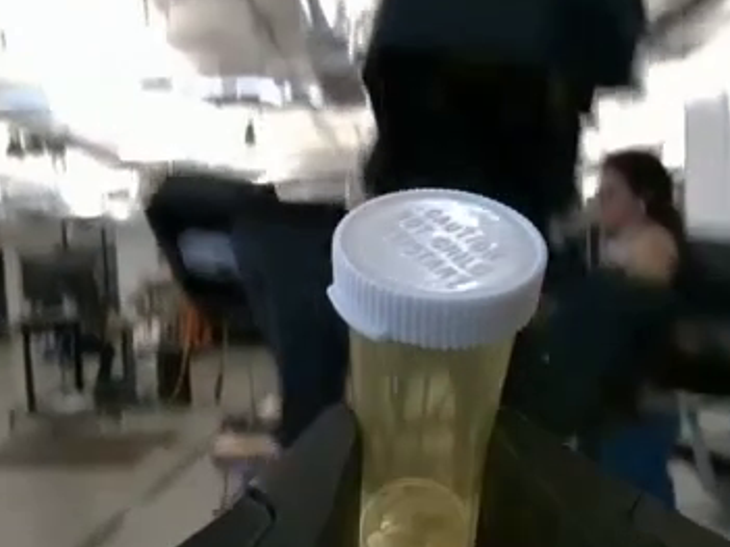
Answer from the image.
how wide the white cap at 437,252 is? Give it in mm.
25 mm
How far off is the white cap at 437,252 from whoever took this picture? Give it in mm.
83 mm
